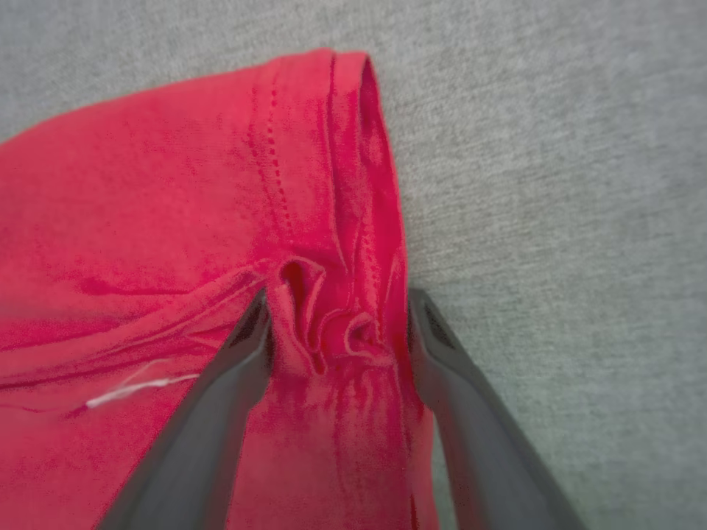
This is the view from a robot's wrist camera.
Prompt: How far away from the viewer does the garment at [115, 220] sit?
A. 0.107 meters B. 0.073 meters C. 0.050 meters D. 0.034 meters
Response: A

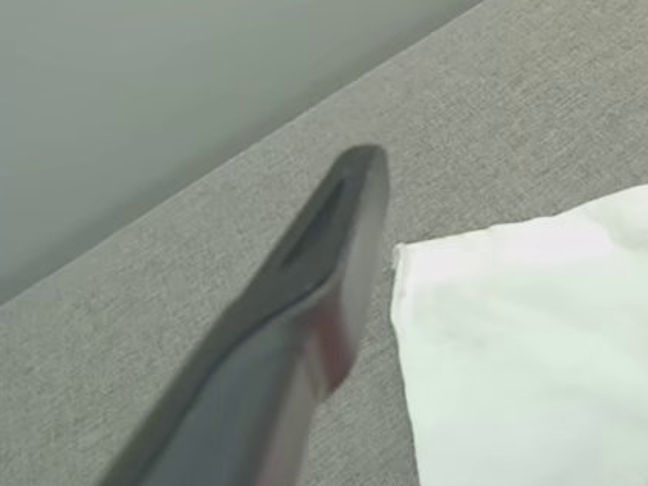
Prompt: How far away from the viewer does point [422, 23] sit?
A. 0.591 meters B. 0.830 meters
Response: A

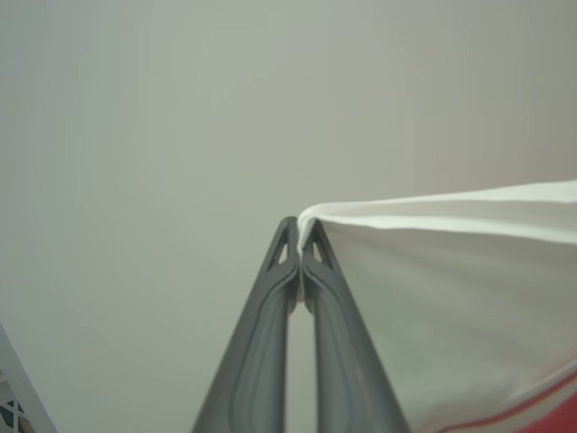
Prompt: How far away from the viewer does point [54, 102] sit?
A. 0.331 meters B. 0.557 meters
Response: A

